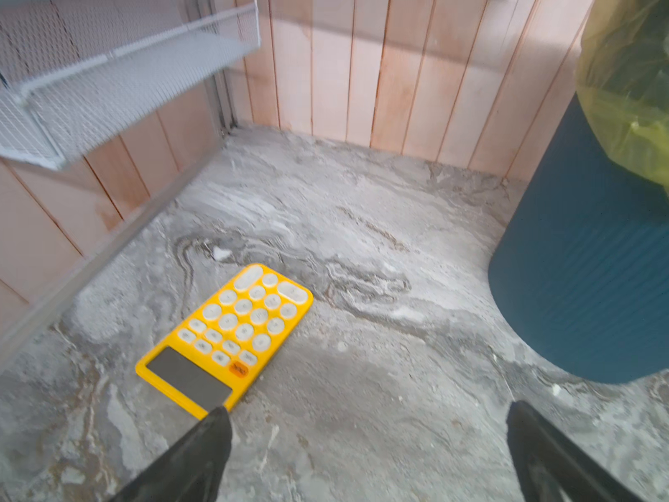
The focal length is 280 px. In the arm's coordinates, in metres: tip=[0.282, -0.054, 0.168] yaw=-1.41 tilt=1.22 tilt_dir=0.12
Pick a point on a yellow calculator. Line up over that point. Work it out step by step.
Yellow calculator: pixel (202, 367)
Where the gripper would land: (339, 487)
Offset right in the image ~ -0.120 m
Offset up in the image ~ 0.072 m
Image right, in the arm's axes = (cos(yaw), sin(yaw)) = (cos(-1.41), sin(-1.41)) = (0.160, -0.987)
Image up, in the arm's axes = (-sin(yaw), cos(yaw)) = (0.987, 0.160)
Move = offset right * image right + offset up * image up = -0.120 * (0.160, -0.987) + 0.072 * (0.987, 0.160) = (0.052, 0.130) m
Target = tip + move = (0.282, -0.054) + (0.052, 0.130) = (0.334, 0.076) m
Distance to move = sqrt(0.052**2 + 0.130**2) = 0.140 m
Already lined up (within 0.02 m)? 0.140 >= 0.02, so no
